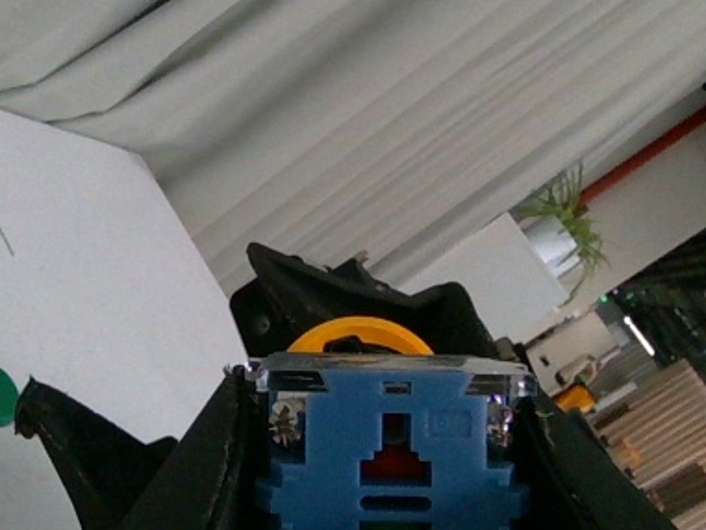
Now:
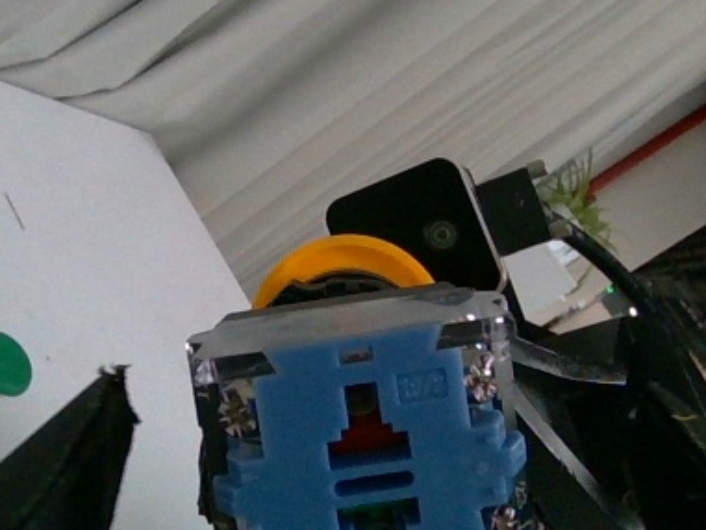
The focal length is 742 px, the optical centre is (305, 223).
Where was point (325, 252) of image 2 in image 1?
moved
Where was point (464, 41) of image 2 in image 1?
[452, 59]
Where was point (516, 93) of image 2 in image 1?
[505, 108]
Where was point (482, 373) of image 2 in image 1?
moved
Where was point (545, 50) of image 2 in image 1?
[533, 66]
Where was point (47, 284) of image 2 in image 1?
[37, 309]
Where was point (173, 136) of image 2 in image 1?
[163, 156]
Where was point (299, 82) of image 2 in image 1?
[288, 101]
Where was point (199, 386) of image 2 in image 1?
moved
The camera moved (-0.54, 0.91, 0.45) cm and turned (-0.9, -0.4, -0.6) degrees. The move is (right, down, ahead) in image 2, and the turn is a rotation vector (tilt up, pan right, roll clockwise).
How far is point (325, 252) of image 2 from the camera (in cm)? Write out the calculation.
In image 1: it moved, so can't triangulate
Depth ~ 13.4 cm
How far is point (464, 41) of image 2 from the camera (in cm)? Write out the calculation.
In image 1: (452, 59)
Lens distortion: small
Corrected for the turn = (452, 59) rotated by (0.9, 0.4, 0.6) degrees = (460, 48)
Parallax in y = 48 - 41 = 7 px, too small to triangulate
Depth ~ 106.9 cm
